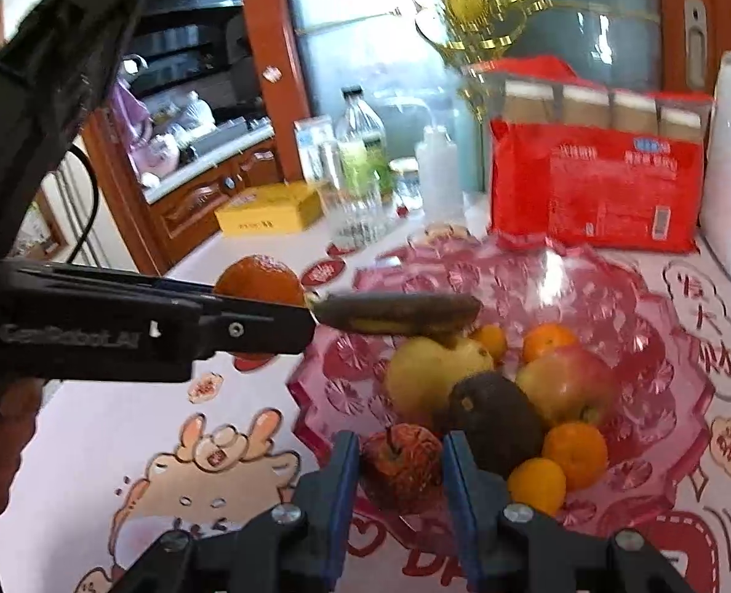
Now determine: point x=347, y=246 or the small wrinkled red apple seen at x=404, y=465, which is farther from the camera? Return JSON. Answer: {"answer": "point x=347, y=246"}
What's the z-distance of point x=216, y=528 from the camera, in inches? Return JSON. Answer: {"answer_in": 8.6}
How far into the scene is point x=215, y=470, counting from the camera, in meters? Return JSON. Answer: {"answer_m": 0.259}
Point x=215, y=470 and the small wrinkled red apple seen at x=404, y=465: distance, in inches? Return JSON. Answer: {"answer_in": 8.6}
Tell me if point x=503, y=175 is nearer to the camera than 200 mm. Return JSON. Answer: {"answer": false}
